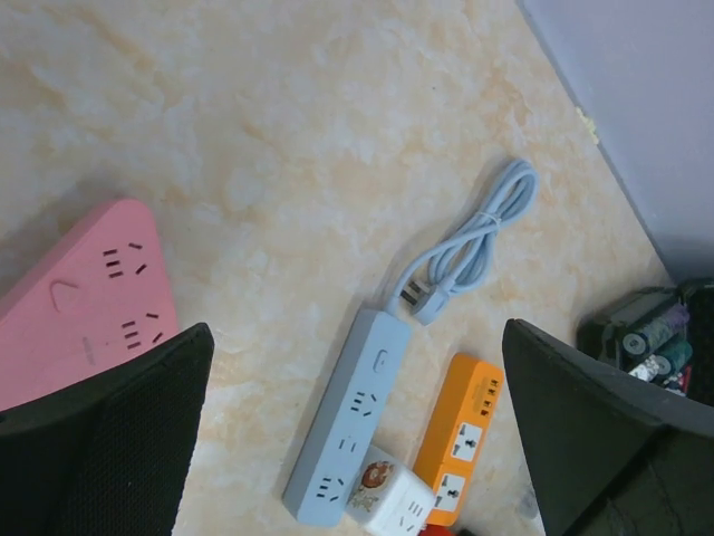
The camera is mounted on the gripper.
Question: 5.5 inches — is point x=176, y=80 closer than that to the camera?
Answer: No

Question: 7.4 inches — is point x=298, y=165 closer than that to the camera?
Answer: No

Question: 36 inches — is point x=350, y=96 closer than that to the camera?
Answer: Yes

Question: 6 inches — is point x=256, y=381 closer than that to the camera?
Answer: No

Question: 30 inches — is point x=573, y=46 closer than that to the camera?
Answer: Yes

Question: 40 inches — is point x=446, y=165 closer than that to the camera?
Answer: Yes

